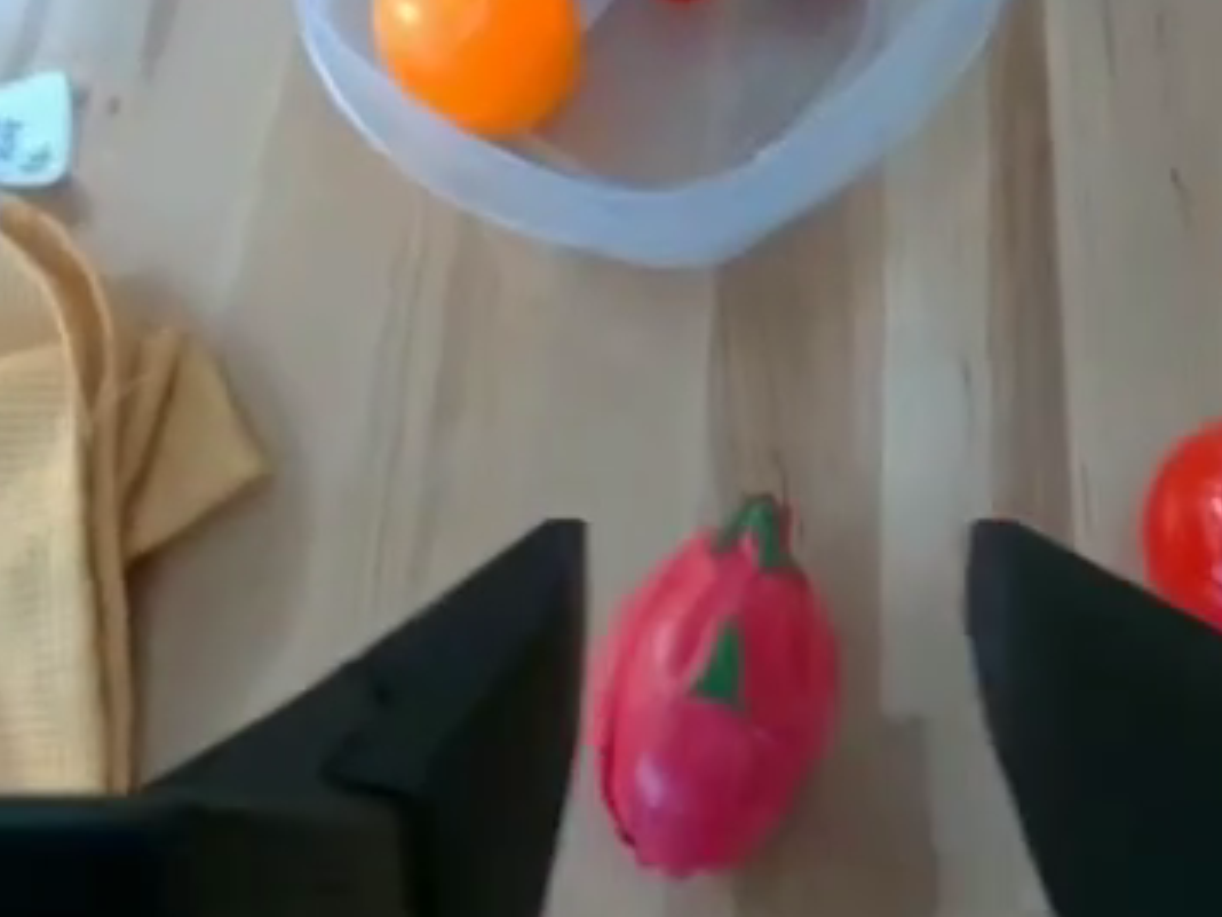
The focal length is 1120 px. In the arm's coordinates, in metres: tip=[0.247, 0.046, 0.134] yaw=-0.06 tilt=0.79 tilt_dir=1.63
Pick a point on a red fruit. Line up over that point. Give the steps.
Red fruit: at (715, 664)
Where the gripper would land: (824, 730)
Gap right in the picture ≈ -0.019 m
Gap up in the picture ≈ 0.010 m
Picture right, in the arm's axes = (cos(yaw), sin(yaw)) = (cos(-0.06), sin(-0.06)) = (0.998, -0.060)
Picture up, in the arm's axes = (-sin(yaw), cos(yaw)) = (0.060, 0.998)
Move = gap right × picture right + gap up × picture up = -0.019 × (0.998, -0.060) + 0.010 × (0.060, 0.998) = (-0.018, 0.011) m
New position = tip + move = (0.247, 0.046) + (-0.018, 0.011) = (0.229, 0.057) m
Distance to move = √((-0.018)² + 0.011²) = 0.021 m
Lined up already (within 0.02 m)? 0.021 ≥ 0.02, so no
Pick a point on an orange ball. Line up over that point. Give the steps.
Orange ball: at (471, 8)
Where the gripper would land: (824, 730)
Gap right in the picture ≈ -0.077 m
Gap up in the picture ≈ 0.171 m
Picture right, in the arm's axes = (cos(yaw), sin(yaw)) = (cos(-0.06), sin(-0.06)) = (0.998, -0.060)
Picture up, in the arm's axes = (-sin(yaw), cos(yaw)) = (0.060, 0.998)
Move = gap right × picture right + gap up × picture up = -0.077 × (0.998, -0.060) + 0.171 × (0.060, 0.998) = (-0.067, 0.175) m
New position = tip + move = (0.247, 0.046) + (-0.067, 0.175) = (0.180, 0.221) m
Distance to move = √((-0.067)² + 0.175²) = 0.187 m
Lined up already (within 0.02 m)? 0.187 ≥ 0.02, so no
